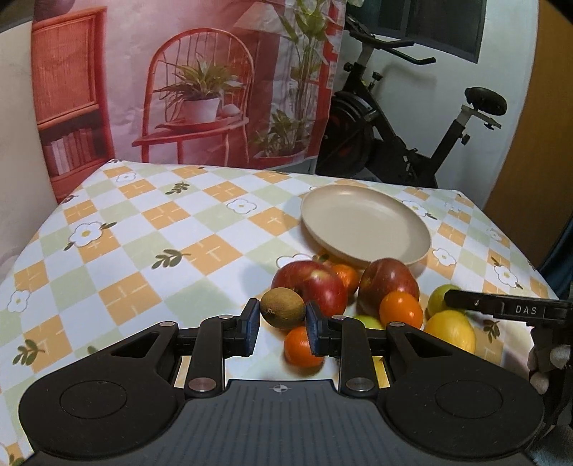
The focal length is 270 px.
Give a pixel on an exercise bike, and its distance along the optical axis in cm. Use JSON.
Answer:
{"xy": [401, 143], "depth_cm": 98.3}

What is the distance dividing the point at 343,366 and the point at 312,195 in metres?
0.350

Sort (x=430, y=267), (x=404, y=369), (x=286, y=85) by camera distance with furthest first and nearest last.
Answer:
(x=286, y=85), (x=430, y=267), (x=404, y=369)

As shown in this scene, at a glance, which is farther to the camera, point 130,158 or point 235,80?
point 235,80

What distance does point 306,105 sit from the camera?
1127mm

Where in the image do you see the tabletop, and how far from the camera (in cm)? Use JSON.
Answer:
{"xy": [150, 229], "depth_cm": 33.1}

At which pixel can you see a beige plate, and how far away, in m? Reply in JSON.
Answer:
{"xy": [365, 226], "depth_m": 0.388}

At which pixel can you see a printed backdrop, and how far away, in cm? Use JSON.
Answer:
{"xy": [186, 82], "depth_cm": 69.5}

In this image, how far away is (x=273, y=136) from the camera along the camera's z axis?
1105 mm

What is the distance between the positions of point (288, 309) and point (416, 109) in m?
1.540

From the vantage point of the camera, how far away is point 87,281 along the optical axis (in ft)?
0.810

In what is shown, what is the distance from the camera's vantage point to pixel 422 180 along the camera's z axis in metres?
1.145

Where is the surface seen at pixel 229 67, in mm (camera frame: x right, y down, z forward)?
(-179, -594, 762)

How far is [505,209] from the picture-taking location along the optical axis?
0.670 meters

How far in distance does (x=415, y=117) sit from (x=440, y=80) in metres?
0.281

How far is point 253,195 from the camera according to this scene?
16.89 inches

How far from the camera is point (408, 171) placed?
1.150 metres

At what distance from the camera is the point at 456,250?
0.377 metres

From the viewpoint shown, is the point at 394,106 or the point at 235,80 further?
the point at 394,106

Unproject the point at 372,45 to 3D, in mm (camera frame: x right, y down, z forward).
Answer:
(438, -942, 973)

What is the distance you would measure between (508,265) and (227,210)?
1.658ft
